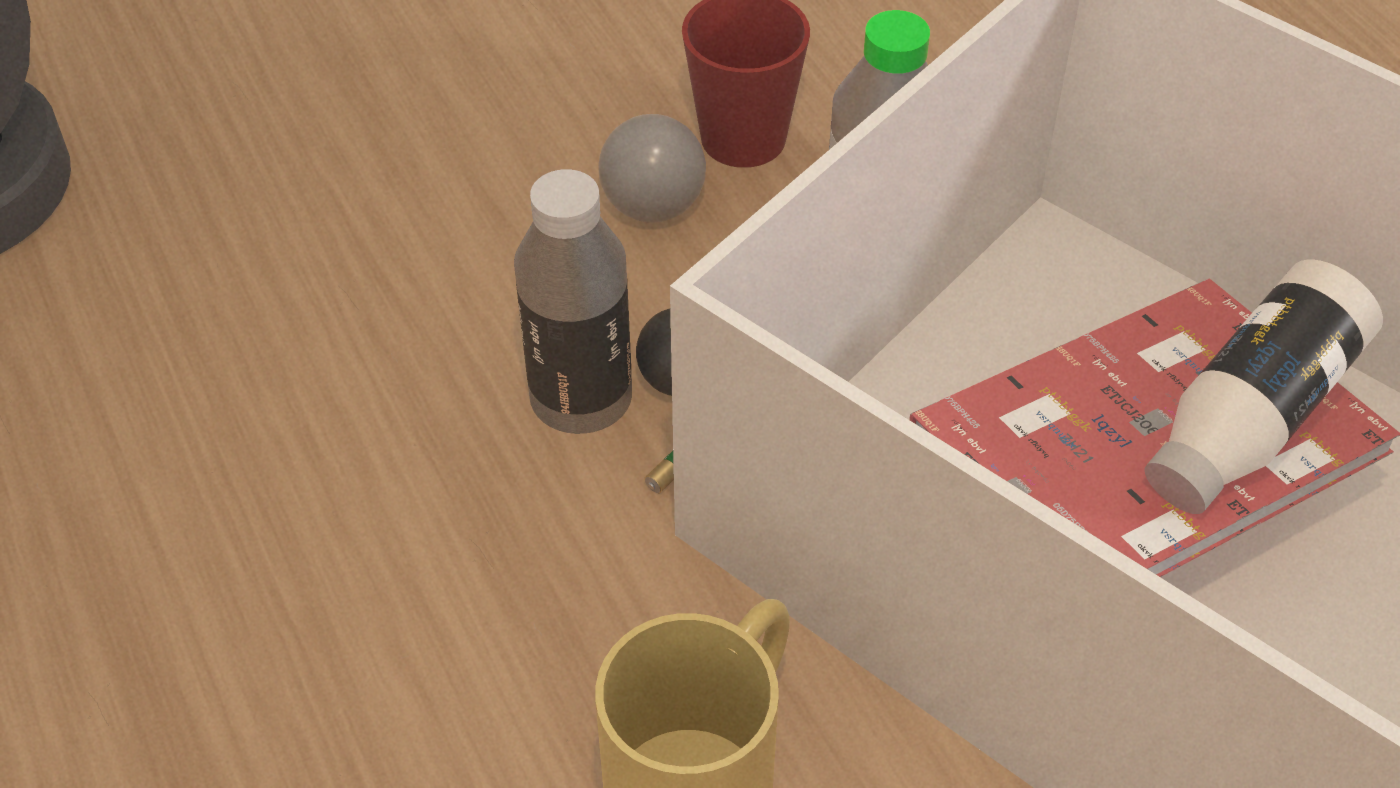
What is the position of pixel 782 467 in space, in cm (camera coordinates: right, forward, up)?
(3.4, 74.4, -3.0)

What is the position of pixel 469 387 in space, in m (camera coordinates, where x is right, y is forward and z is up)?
(-0.114, 0.904, 0.003)

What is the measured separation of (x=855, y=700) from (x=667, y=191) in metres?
0.292

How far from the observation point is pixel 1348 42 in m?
1.070

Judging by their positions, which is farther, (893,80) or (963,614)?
(893,80)

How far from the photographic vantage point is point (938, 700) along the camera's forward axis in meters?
0.775

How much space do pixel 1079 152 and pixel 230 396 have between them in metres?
0.448

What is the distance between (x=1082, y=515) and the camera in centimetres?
76.8

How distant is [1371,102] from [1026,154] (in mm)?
182

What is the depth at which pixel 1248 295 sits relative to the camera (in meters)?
0.926

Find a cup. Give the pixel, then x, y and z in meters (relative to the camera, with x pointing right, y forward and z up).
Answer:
[740,97], at (0.021, 0.955, 0.155)

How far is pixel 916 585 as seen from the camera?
2.393ft

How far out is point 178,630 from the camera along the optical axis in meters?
0.815

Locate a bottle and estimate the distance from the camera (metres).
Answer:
(573, 307), 0.815 metres

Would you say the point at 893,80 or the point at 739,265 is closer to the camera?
the point at 739,265

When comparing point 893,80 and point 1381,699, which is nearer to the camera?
point 1381,699

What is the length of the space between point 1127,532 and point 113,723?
440 mm

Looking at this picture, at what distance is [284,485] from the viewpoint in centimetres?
86.6

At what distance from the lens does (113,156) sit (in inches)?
39.76
